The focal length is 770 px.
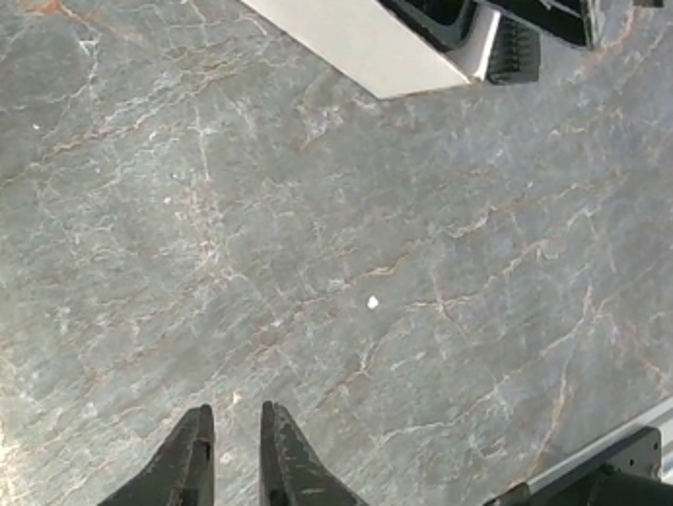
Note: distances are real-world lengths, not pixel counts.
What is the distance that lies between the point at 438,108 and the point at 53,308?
0.815ft

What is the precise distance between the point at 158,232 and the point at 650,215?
1.445 feet

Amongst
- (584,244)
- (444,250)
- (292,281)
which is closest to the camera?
(292,281)

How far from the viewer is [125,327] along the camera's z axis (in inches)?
12.08

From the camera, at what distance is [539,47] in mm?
489

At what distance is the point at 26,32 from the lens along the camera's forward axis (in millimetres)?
276

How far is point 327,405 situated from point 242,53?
17.7 centimetres

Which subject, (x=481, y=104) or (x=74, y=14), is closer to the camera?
(x=74, y=14)

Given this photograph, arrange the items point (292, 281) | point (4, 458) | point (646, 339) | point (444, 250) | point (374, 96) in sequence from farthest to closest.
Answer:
point (646, 339) → point (444, 250) → point (374, 96) → point (292, 281) → point (4, 458)

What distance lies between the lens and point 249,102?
0.350 m

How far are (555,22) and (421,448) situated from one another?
0.803 feet

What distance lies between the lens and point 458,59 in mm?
360

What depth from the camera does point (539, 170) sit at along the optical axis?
51.5 cm

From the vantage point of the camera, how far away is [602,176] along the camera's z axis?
1.873 feet

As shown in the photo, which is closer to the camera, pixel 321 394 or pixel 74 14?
pixel 74 14

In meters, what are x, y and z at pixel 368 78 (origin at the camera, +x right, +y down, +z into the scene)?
(0.014, -0.084, 0.387)

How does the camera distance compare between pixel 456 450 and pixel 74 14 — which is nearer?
pixel 74 14

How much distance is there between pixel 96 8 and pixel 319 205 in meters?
0.140

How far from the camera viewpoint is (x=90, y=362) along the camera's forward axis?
0.296 metres

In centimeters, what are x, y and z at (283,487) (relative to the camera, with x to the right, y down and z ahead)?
(-0.7, 3.2, 10.1)

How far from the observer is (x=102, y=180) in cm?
29.9

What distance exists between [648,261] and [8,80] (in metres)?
0.510

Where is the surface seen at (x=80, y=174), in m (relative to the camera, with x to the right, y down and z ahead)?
(-0.100, -0.031, 0.292)
